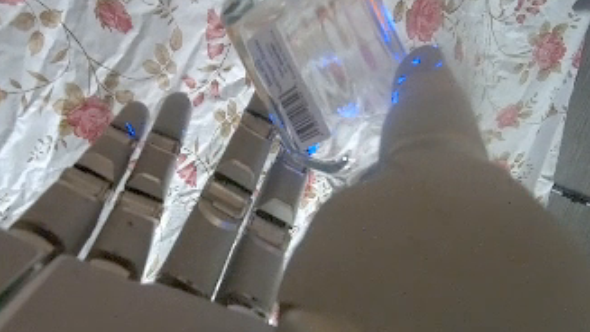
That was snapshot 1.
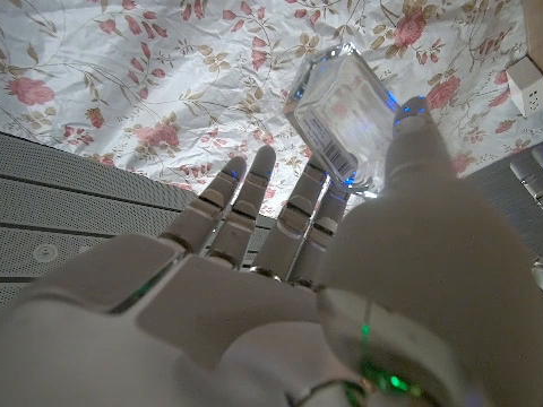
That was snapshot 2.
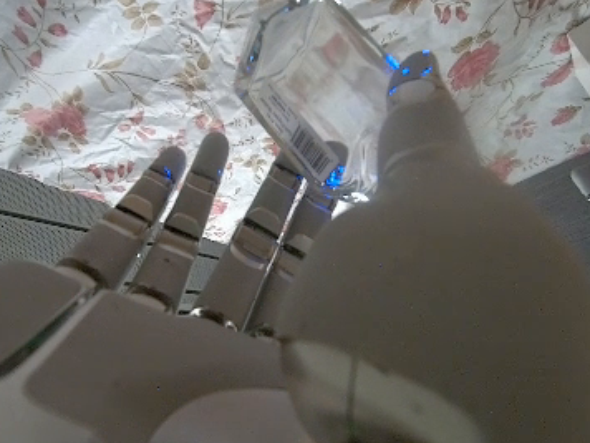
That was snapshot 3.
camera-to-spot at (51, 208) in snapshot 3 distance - 129 centimetres
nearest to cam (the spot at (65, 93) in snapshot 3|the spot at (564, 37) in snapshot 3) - the spot at (65, 93) in snapshot 3
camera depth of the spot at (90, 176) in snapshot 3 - 64 centimetres
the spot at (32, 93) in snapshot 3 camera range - 50 centimetres
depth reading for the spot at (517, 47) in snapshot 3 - 66 centimetres
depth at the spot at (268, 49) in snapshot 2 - 47 centimetres
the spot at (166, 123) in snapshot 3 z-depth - 58 centimetres
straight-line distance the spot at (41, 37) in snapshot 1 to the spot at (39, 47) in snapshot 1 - 1 centimetre
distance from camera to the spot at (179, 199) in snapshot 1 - 57 centimetres
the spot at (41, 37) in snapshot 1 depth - 41 centimetres
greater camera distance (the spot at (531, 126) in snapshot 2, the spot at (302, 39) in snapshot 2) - the spot at (531, 126) in snapshot 2
